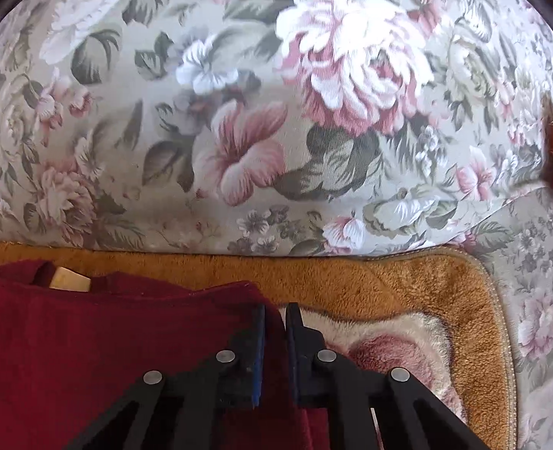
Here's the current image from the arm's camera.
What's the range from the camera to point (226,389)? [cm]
around 5.9 centimeters

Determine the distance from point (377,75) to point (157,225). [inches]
around 7.6 inches

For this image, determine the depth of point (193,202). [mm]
around 156 millimeters

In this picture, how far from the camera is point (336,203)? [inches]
around 6.5 inches

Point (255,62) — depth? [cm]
around 12.1 centimeters

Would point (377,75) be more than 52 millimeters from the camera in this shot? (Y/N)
Y

